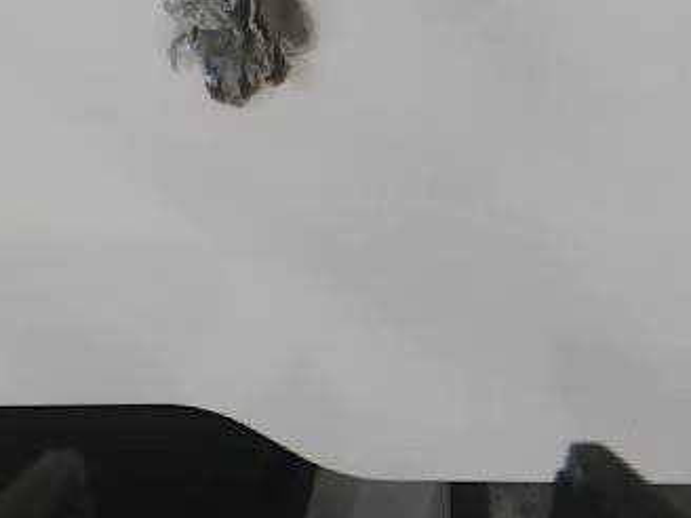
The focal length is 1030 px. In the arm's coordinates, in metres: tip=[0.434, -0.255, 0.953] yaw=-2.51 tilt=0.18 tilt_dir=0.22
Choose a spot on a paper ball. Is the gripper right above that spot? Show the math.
Paper ball: at (232, 17)
Going straight down, the gripper lands at: (405, 144)
Gap right in the picture ~ -0.041 m
Gap up in the picture ~ 0.035 m
Picture right, in the arm's axes = (cos(yaw), sin(yaw)) = (cos(-2.51), sin(-2.51)) = (-0.807, -0.590)
Picture up, in the arm's axes = (-sin(yaw), cos(yaw)) = (0.590, -0.807)
Move = gap right * picture right + gap up * picture up = -0.041 * (-0.807, -0.590) + 0.035 * (0.590, -0.807) = (0.054, -0.004) m
New position = tip + move = (0.434, -0.255) + (0.054, -0.004) = (0.488, -0.259) m
Distance to move = sqrt(0.054**2 + (-0.004)**2) = 0.054 m
Lined up (within 0.02 m)? 0.054 >= 0.02, so no
